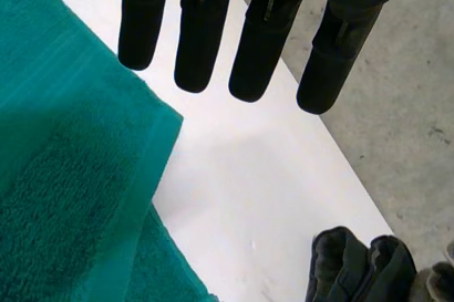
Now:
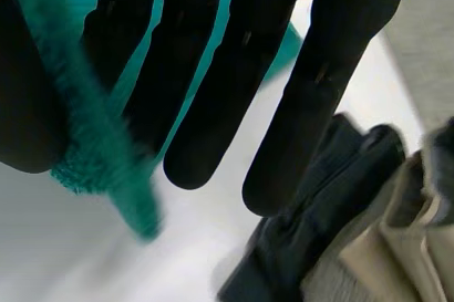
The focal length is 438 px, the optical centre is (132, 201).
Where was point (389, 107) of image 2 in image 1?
[360, 209]
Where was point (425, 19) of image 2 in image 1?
[372, 124]
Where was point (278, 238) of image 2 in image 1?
out of view
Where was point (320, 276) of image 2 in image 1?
out of view
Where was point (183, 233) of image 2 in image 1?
out of view
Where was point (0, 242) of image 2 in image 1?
out of view
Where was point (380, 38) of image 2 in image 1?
[334, 143]
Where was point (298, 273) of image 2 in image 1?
out of view
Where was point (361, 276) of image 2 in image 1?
out of view
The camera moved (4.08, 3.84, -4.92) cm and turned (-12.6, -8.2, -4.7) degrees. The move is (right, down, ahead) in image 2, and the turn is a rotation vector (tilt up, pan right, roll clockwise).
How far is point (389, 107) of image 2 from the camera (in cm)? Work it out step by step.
Same point in image 1: (360, 209)
Lens distortion: small
Without the rotation = (360, 209) rotated by (12.6, 8.2, 4.7) degrees = (454, 131)
Shift in x = 454 − 389 = 65 px
Pixels from centre = 454 − 132 = 322 px
Depth = (focal length × move right − pixels from centre × move ahead) / shift = (438 × 4.08 − 322 × (-4.92)) / 65 = (1787.04 − (-1584.24)) / 65 = 3371.28 / 65 = 51.9 cm
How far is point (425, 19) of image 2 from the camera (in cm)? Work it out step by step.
Same point in image 1: (372, 124)
Lens distortion: too large to triangulate
Estimated depth ≈ 54.3 cm
